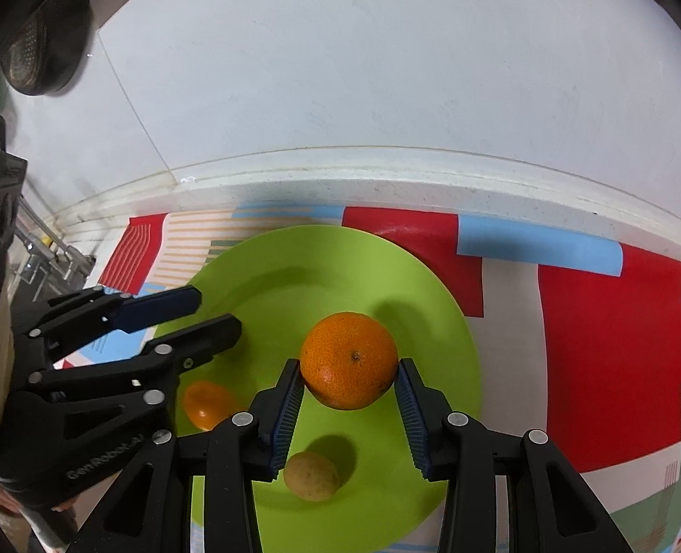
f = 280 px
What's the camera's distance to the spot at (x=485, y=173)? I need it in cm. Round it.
17 cm

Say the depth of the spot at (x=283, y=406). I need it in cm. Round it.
8 cm

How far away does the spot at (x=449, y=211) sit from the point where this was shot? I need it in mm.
191 mm

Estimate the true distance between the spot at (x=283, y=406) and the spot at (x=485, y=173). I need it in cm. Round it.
19 cm

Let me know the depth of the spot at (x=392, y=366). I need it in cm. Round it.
10 cm

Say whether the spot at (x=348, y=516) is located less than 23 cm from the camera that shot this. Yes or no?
yes

